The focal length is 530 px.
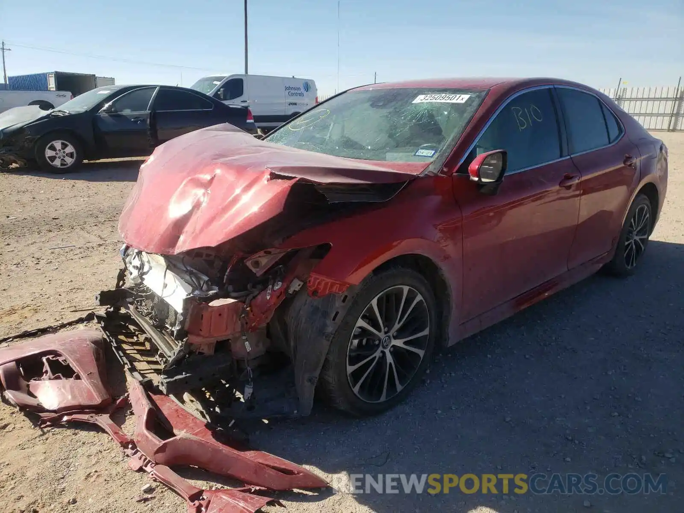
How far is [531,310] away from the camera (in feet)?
14.6

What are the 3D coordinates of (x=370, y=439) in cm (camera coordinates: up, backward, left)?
(-97, -280, -15)

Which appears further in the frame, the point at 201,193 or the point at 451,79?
the point at 451,79

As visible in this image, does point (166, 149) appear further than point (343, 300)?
Yes

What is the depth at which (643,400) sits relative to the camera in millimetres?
3213

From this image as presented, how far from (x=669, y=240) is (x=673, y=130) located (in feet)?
77.2

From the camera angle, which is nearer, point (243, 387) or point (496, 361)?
point (243, 387)

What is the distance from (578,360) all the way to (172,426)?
271cm

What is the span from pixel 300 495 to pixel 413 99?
103 inches

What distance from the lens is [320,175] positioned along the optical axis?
246cm

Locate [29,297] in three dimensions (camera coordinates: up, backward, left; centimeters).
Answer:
(-34, -440, 261)

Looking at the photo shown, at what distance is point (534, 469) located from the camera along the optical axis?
2.62 meters

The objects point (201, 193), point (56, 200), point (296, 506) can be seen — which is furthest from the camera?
point (56, 200)

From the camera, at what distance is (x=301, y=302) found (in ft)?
8.83

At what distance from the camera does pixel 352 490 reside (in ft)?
8.09

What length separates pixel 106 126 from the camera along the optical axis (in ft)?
33.4

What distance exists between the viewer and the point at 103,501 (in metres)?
2.32

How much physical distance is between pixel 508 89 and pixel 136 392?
298 cm

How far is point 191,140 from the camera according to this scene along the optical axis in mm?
3461

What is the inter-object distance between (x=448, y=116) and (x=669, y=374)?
7.39ft

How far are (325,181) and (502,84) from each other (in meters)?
1.87

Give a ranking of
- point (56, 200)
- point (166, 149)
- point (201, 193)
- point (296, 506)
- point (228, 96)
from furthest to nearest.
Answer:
point (228, 96), point (56, 200), point (166, 149), point (201, 193), point (296, 506)

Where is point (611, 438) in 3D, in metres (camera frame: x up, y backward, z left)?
(-0.99, -2.86, -1.46)
